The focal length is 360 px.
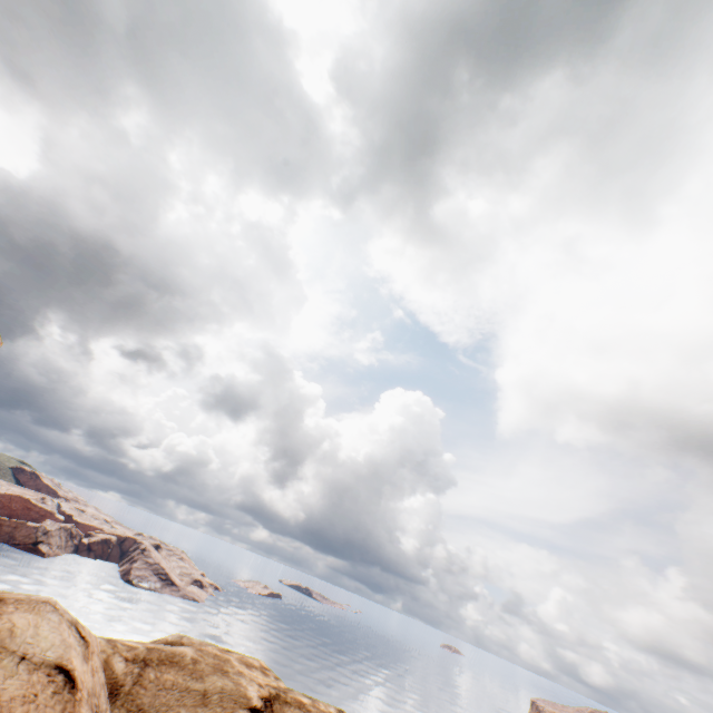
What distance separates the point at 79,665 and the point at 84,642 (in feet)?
1.81

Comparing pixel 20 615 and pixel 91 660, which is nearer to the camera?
pixel 20 615

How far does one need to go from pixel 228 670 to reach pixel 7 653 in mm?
4019

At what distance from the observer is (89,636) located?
443 centimetres

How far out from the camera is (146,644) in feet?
20.6

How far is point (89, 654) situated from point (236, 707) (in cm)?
227

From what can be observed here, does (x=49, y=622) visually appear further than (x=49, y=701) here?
Yes

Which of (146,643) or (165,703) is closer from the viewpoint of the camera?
(165,703)

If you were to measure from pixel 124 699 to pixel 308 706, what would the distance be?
2.70 metres

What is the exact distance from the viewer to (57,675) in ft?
11.0

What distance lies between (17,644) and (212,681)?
3.43m

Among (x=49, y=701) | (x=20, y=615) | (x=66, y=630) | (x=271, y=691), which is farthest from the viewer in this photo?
(x=271, y=691)

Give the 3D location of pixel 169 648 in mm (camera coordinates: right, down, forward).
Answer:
(-3241, 5079, 6191)

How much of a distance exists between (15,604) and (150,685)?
107 inches

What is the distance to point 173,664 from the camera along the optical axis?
5891 millimetres

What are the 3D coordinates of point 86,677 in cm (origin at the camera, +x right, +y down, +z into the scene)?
(-285, 339, 376)

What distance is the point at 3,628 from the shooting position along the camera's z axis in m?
3.49

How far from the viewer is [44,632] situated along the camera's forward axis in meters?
3.75

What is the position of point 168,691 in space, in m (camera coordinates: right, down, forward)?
(-2.83, 5.05, 5.38)

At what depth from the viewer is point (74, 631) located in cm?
416

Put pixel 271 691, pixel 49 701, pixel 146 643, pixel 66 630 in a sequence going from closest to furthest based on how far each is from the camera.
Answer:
pixel 49 701
pixel 66 630
pixel 271 691
pixel 146 643

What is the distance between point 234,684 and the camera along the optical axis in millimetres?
5688

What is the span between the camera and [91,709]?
3.57 m
